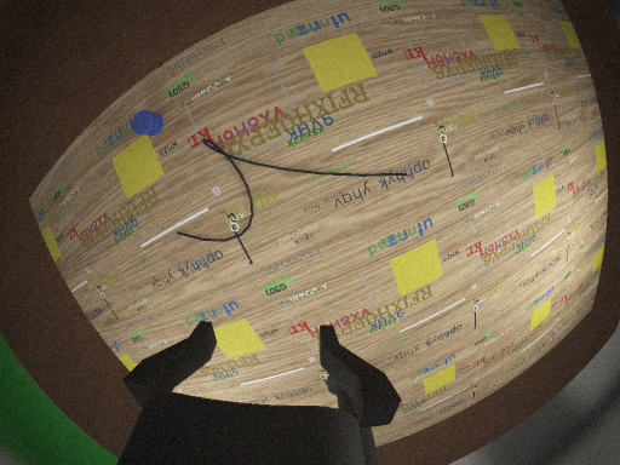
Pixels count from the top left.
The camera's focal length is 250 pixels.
What's the distance to the cylinder at column 147, row 122 from the camera position (inches)?
Answer: 11.6 in
How far is the cylinder at column 147, row 122 from the point at column 173, row 240 (inches)?
Answer: 7.8 in
Does the point at column 171, row 197 fall at a range of less than 6 in from the camera? Write 1 for yes and 0 for no.
Answer: 0
